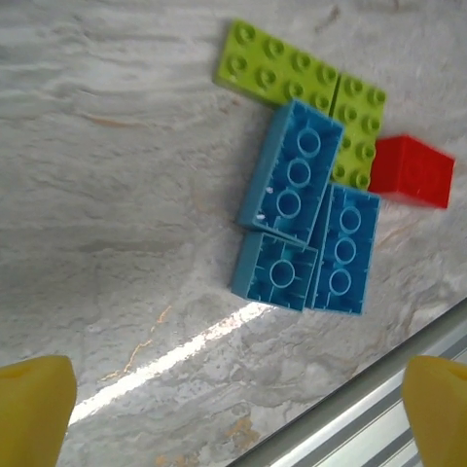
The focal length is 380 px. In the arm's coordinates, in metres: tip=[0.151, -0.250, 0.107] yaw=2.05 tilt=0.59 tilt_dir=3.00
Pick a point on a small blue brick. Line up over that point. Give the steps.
Small blue brick: pixel (349, 211)
Spot straight below the gripper: (164, 311)
Gap right in the picture ≈ 0.092 m
Gap up in the picture ≈ 0.048 m
Picture right, in the arm's axes = (cos(yaw), sin(yaw)) = (cos(2.05), sin(2.05)) = (-0.461, 0.887)
Picture up, in the arm's axes = (-sin(yaw), cos(yaw)) = (-0.887, -0.461)
Move = gap right × picture right + gap up × picture up = 0.092 × (-0.461, 0.887) + 0.048 × (-0.887, -0.461) = (-0.085, 0.059) m
Target = tip + move = (0.151, -0.250) + (-0.085, 0.059) = (0.066, -0.191) m
Length of the move = √((-0.085)² + 0.059²) = 0.103 m
Already lined up (within 0.02 m)? 0.103 ≥ 0.02, so no
